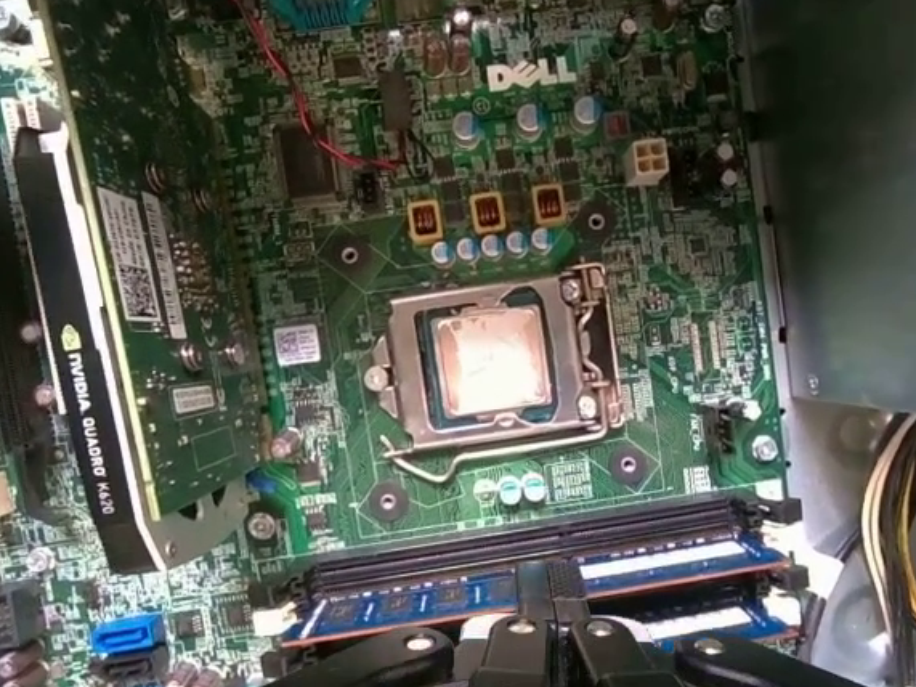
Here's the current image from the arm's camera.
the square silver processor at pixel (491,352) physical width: 3.2 cm
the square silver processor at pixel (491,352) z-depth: 18.9 cm
